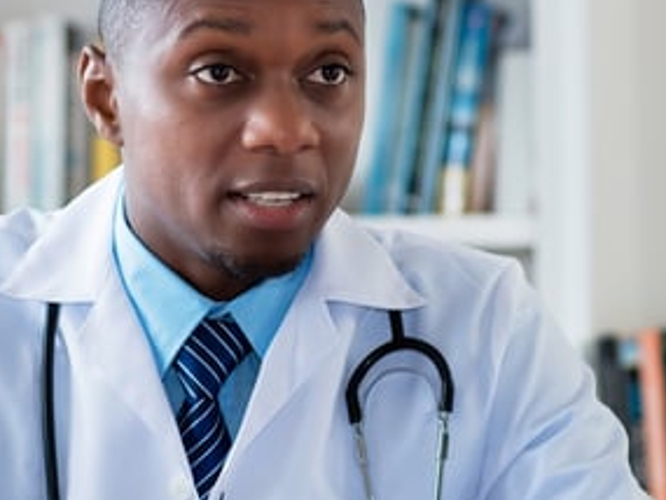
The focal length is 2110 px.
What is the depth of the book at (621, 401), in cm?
265.4
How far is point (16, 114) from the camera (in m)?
2.725
